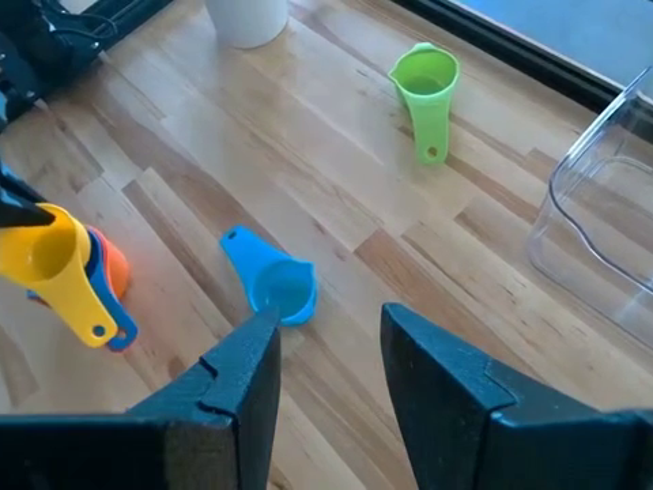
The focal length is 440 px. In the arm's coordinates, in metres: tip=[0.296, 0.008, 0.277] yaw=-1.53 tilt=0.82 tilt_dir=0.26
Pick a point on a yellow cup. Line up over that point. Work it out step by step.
Yellow cup: pixel (42, 252)
Spot straight below the gripper: (388, 413)
Gap right in the image ≈ -0.289 m
Gap up in the image ≈ 0.133 m
Image right, in the arm's axes = (cos(yaw), sin(yaw)) = (cos(-1.53), sin(-1.53)) = (0.041, -0.999)
Image up, in the arm's axes = (-sin(yaw), cos(yaw)) = (0.999, 0.041)
Move = gap right × image right + gap up × image up = -0.289 × (0.041, -0.999) + 0.133 × (0.999, 0.041) = (0.121, 0.294) m
Target = tip + move = (0.296, 0.008) + (0.121, 0.294) = (0.417, 0.302) m
Length of the move = √(0.121² + 0.294²) = 0.318 m
Already lined up (within 0.02 m)? 0.318 ≥ 0.02, so no
